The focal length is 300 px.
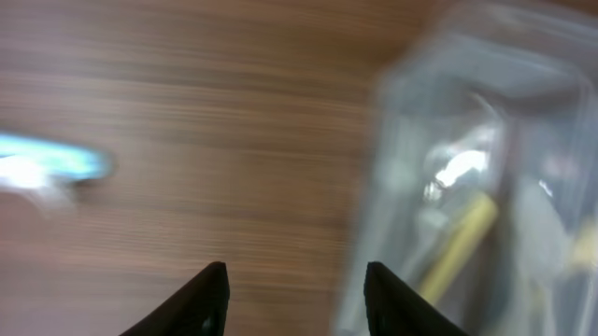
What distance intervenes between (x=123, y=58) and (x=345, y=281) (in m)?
0.24

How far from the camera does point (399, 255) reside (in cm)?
25.2

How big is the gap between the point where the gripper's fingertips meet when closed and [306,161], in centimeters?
14.6

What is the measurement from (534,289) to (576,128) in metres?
0.15

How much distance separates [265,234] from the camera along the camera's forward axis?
23.6cm

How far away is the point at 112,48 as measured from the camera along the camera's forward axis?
0.21 meters

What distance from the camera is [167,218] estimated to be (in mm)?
225

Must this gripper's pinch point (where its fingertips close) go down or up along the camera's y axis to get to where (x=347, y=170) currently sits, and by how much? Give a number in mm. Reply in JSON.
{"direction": "up", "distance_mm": 32}

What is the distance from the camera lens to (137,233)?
0.22 metres

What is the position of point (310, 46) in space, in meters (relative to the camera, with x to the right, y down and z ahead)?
(0.009, -0.093, 0.229)

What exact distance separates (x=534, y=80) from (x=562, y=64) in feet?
0.10

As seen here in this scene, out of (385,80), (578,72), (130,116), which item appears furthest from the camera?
(578,72)

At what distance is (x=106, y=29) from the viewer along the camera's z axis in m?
0.21

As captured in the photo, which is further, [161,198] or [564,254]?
[564,254]

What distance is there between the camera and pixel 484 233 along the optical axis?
0.853 feet

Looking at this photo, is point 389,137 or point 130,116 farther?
point 389,137

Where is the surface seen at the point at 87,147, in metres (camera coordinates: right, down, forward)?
(-0.151, -0.015, 0.214)

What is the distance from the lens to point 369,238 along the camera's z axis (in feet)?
0.81

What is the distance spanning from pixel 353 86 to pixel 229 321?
0.21 m

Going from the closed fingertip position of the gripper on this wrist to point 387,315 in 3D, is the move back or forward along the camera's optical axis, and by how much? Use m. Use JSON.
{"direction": "back", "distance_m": 0.021}

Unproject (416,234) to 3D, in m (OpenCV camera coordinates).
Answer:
(0.097, 0.055, 0.252)

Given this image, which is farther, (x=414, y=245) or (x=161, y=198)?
(x=414, y=245)

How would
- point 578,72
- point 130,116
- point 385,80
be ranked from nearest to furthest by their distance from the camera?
point 130,116
point 385,80
point 578,72

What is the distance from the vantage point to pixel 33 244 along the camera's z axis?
8.44 inches

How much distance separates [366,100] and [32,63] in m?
0.24

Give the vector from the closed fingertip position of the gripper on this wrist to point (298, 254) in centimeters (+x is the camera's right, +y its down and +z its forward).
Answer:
(0.0, 3.4, 14.5)

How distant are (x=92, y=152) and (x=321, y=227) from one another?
177 millimetres
